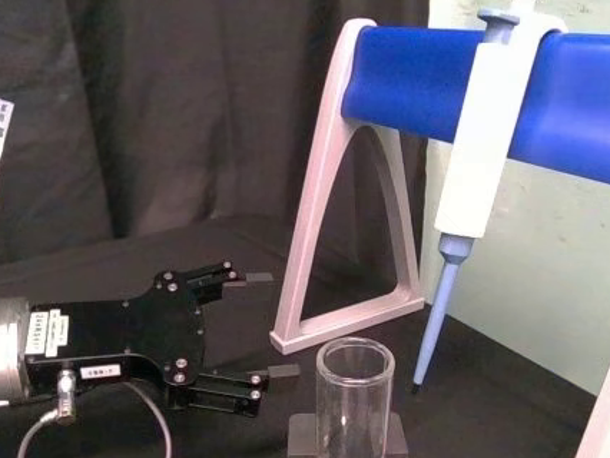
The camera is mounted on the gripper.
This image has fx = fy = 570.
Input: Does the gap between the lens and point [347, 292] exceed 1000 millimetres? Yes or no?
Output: no
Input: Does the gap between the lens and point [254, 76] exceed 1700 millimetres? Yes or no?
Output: no
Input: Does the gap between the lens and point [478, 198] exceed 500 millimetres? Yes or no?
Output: no
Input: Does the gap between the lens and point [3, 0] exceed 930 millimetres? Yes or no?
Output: no
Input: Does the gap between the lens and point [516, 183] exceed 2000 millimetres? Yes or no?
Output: no
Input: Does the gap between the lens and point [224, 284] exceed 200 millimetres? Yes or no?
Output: yes
